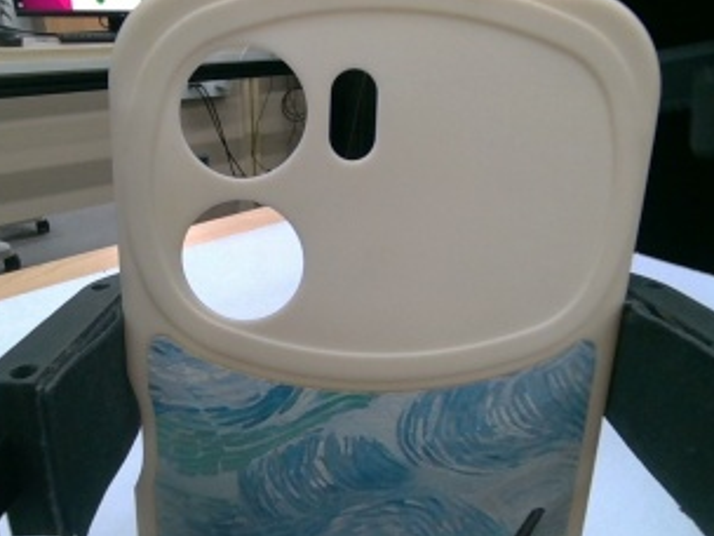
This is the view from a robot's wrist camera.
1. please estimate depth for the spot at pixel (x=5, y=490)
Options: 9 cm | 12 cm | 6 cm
6 cm
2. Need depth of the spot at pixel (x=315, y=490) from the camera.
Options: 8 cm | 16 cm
8 cm
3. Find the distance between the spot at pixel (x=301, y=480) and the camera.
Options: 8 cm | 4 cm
8 cm
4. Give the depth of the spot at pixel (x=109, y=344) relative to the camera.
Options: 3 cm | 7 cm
7 cm
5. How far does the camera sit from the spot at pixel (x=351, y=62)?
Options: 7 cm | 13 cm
7 cm
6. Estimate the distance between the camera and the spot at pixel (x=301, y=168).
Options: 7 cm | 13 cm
7 cm
